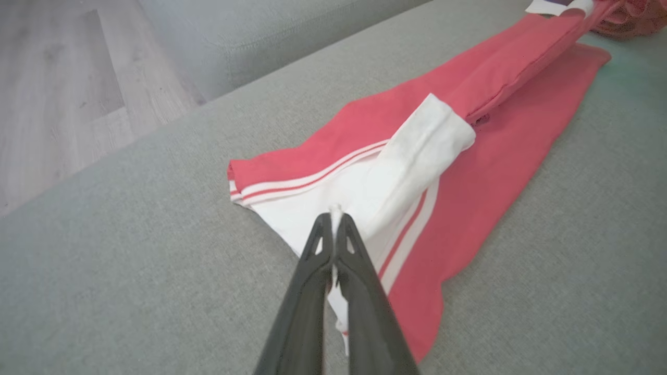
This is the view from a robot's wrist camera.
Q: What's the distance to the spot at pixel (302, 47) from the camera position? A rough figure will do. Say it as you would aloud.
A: Forty-nine centimetres
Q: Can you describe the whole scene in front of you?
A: A red and white piece of fabric with striped trim lies loosely spread on a grey upholstered surface, with my gripper's dark fingers pointing at it from the bottom of the view. Part of the fabric is folded over to show a white side, and the red cloth stretches towards the top right, where there is a bunched-up reddish item. A pale wood-look floor is visible in the top left, beside a grey padded block.
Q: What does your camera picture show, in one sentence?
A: It shows my gripper over a red and white striped-trim cloth lying on a grey fabric surface, with some pale wood-look floor in the corner.
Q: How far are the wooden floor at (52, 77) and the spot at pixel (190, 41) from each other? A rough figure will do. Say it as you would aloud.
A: One hundred sixteen centimetres
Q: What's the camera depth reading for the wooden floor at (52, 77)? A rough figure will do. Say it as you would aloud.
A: One hundred eight centimetres
